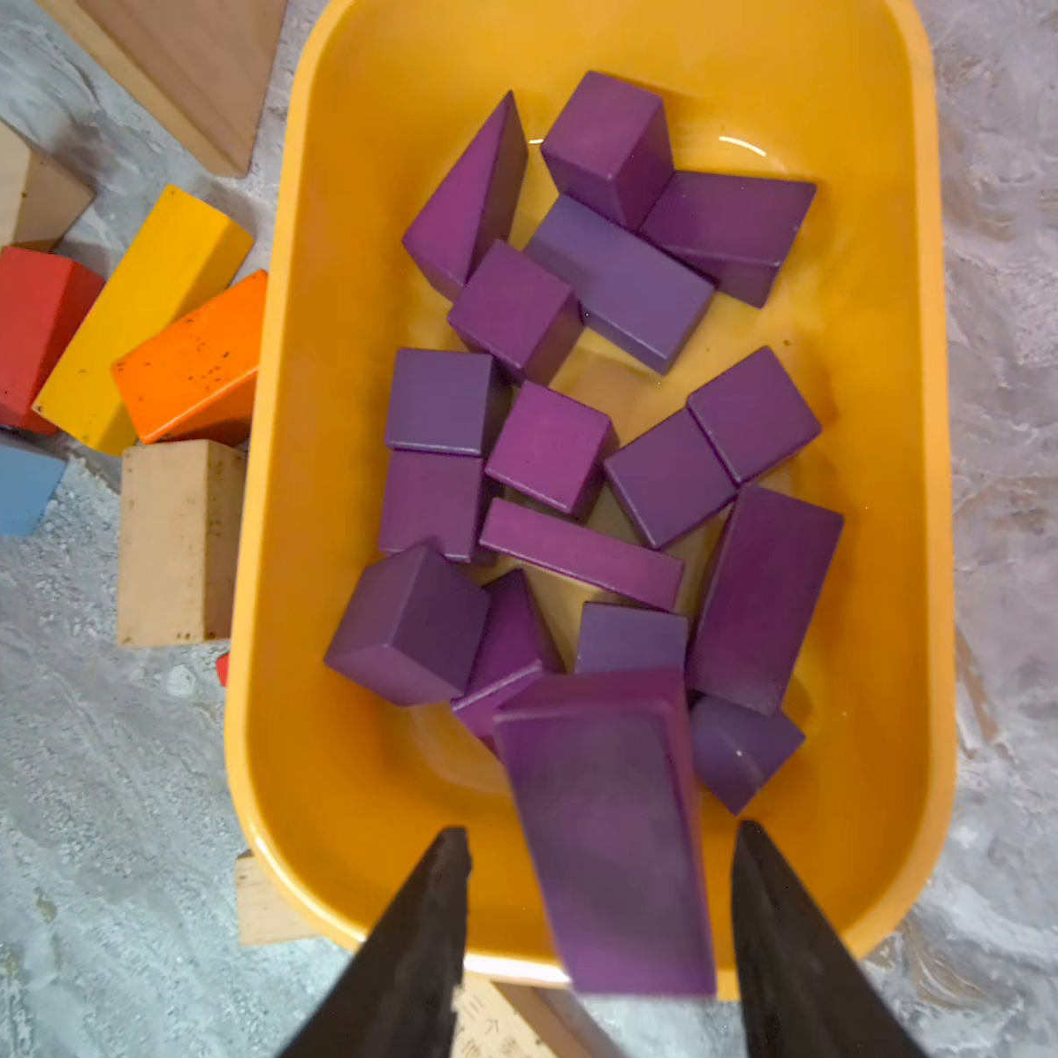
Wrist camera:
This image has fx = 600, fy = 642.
Q: Compared with the spot now at the image centre, does the tan block seen at (181, 480) slip out of the picture earlier or later when the camera turns left? Format: JSON
A: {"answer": "later"}
Q: Pulling the purple brick seen at (724, 223) toward the side edge of the photo it's closest to: right or left? Format: JSON
A: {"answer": "right"}
Q: If a box is put right beside the purple brick seen at (724, 223) on its right-hand side in the picture, is it horizontally closer to the purple cube seen at (406, 643) than the purple brick seen at (724, 223) is? Format: JSON
A: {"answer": "no"}
